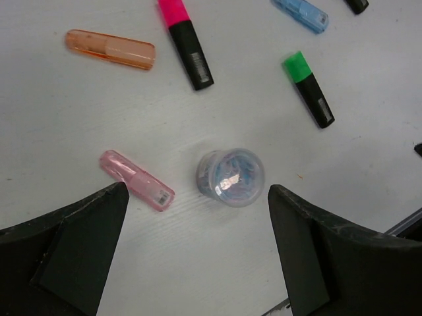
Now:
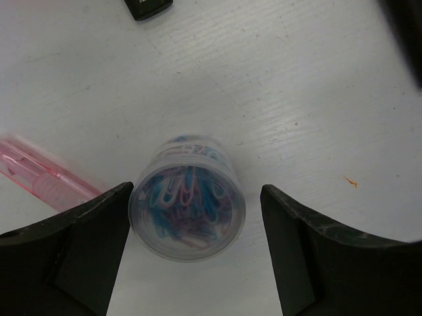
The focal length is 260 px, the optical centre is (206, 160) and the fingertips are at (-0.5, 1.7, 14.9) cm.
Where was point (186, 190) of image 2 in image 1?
[234, 168]
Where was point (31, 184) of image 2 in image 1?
[129, 179]
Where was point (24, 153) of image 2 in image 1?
[125, 159]
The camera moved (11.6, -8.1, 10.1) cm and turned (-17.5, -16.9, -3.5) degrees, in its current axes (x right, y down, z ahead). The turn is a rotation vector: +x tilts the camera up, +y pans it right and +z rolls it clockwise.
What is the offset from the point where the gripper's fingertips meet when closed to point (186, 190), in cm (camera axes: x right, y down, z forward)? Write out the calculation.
Match in image 1: (234, 168)
Lens distortion: small
Corrected for the turn = (234, 168) rotated by (17.5, 16.9, 3.5) degrees = (322, 88)
Disparity in x = 322 − 186 = 136 px
Pixels from centre = 322 − 206 = 116 px
Depth = (focal length × move right − pixels from centre × move ahead) / disparity = (260 × 11.6 − 116 × 10.1) / 136 = (3016 − 1171.6) / 136 = 1844.4 / 136 = 13.6 cm
Right of the camera = (x − centre x) × depth / focal length = (186 − 206) × 13.6 / 260 = -1.0 cm
Down from the camera = (y − centre y) × depth / focal length = (190 − 160) × 13.6 / 260 = 1.6 cm
From the fingertips = (right, down, depth) − fingertips = (-1.0, 1.6, 13.6) − (-0.5, 1.7, 14.9) = (-0.5, -0.1, -1.3) cm
If I closed now, would that point be between the fingertips? maybe
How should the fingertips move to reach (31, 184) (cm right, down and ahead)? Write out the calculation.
Match in image 1: (129, 179)
Lens distortion: small
Corrected for the turn = (129, 179) rotated by (17.5, 16.9, 3.5) degrees = (209, 96)
Disparity in x = 209 − 31 = 178 px
Pixels from centre = 209 − 206 = 3 px
Depth = (focal length × move right − pixels from centre × move ahead) / disparity = (260 × 11.6 − 3 × 10.1) / 178 = (3016 − 30.3) / 178 = 2985.7 / 178 = 16.8 cm
Right of the camera = (x − centre x) × depth / focal length = (31 − 206) × 16.8 / 260 = -11.3 cm
Down from the camera = (y − centre y) × depth / focal length = (184 − 160) × 16.8 / 260 = 1.6 cm
From the fingertips = (right, down, depth) − fingertips = (-11.3, 1.6, 16.8) − (-0.5, 1.7, 14.9) = (-10.8, -0.1, 1.9) cm
If I closed now, would that point be between the fingertips? no
